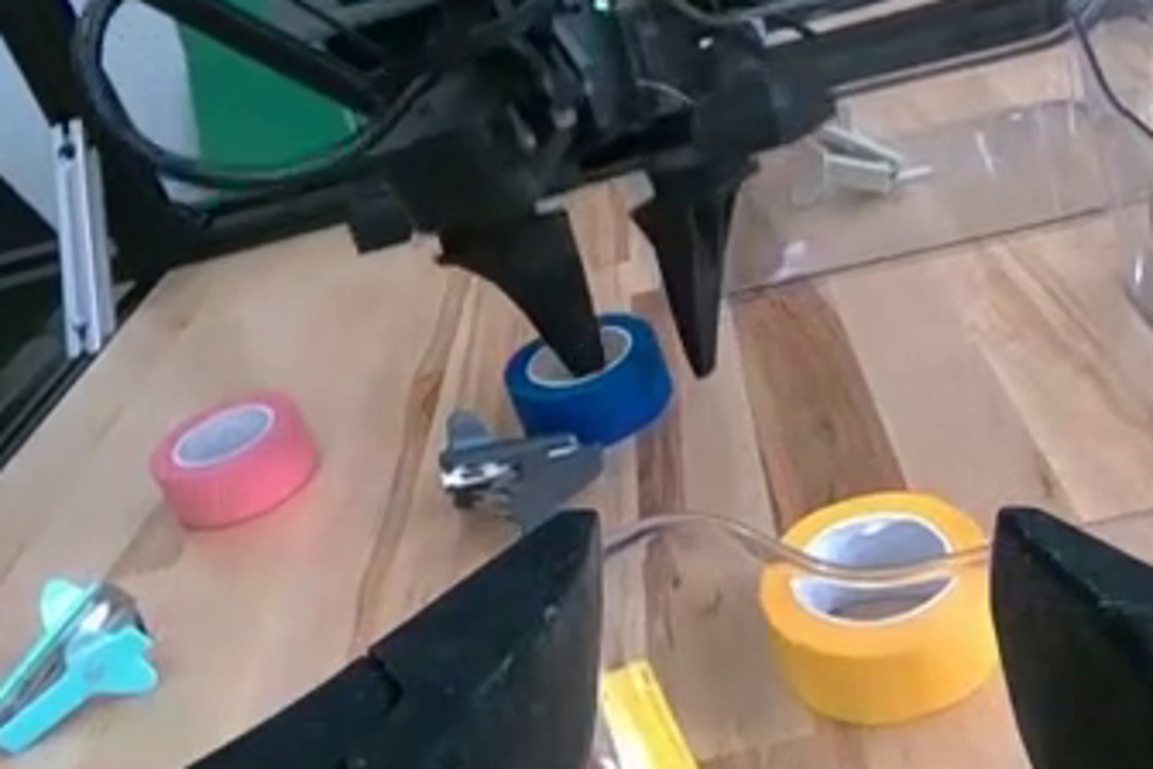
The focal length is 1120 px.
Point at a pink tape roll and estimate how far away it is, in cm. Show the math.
Location: (241, 451)
Endpoints: (166, 495), (304, 426)
Span in the image = √((304 - 166)² + (495 - 426)²) = 154 px
Physical span ≈ 5.8 cm
Distance = focal length × physical span / span in the image = 1120 × 5.8 / 154 = 42.2 cm
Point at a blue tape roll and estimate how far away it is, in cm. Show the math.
Location: (605, 406)
Endpoints: (516, 414), (664, 358)
Span in the image = √((664 - 516)² + (414 - 358)²) = 158 px
Physical span ≈ 5.9 cm
Distance = focal length × physical span / span in the image = 1120 × 5.9 / 158 = 41.8 cm
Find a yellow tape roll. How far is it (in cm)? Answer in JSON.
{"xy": [887, 650], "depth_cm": 26.6}
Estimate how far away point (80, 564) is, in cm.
43.8
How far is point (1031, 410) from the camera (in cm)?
36.9
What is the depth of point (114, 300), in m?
0.71
